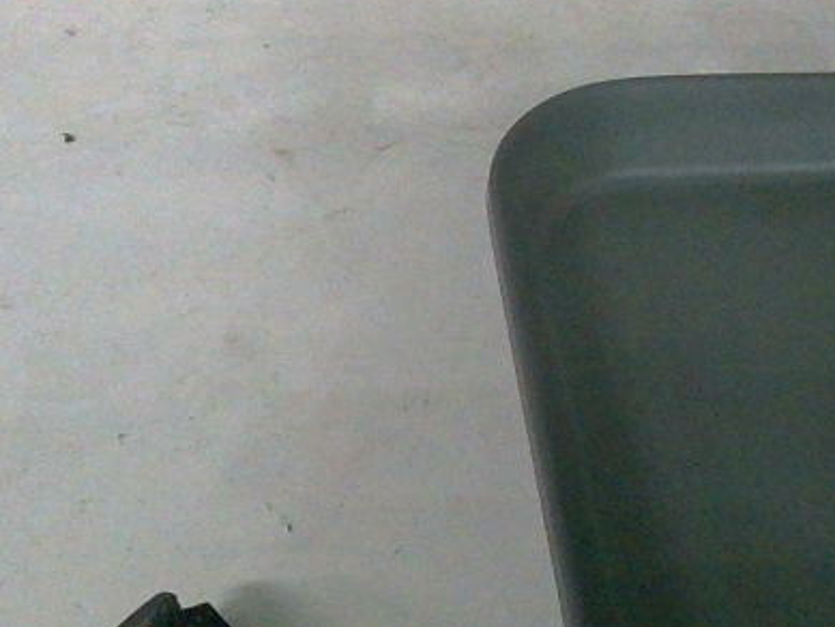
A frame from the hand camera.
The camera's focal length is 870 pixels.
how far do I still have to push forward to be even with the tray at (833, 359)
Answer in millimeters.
45 millimeters.
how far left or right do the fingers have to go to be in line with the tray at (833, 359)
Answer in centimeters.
Right 5.0 centimeters.
